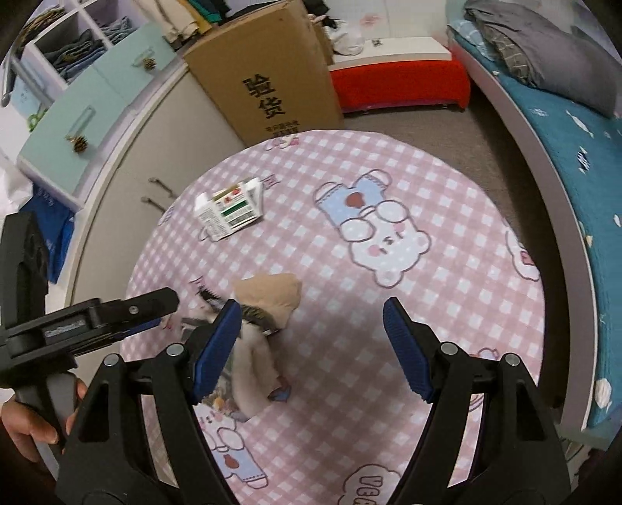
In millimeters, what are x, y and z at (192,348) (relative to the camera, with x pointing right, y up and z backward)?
(-43, -39, -72)

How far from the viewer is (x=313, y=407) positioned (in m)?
0.18

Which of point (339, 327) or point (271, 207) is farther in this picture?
point (271, 207)

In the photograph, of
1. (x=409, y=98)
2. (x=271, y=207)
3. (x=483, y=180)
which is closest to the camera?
(x=271, y=207)

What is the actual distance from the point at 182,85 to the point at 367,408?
1.03 m

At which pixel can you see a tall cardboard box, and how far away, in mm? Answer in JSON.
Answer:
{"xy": [268, 70], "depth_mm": 707}

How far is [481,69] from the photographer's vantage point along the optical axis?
726mm

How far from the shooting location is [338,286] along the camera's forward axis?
0.722 ft

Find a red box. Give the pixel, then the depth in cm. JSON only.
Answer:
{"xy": [400, 83], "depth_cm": 101.5}

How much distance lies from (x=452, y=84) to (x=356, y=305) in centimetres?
136.3

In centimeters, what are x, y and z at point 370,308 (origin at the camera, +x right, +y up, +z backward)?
(5.1, -6.1, -20.3)

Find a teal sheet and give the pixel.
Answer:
[575, 163]

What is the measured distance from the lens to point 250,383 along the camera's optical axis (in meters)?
0.17

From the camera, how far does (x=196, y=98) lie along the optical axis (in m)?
0.75

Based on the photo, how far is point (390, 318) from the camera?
4.00 inches

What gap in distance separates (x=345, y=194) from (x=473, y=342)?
0.20 m

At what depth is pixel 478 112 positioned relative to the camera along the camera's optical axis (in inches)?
41.76

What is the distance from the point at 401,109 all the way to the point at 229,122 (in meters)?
0.99

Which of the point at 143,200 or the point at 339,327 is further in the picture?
the point at 143,200

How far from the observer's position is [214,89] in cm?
77.3
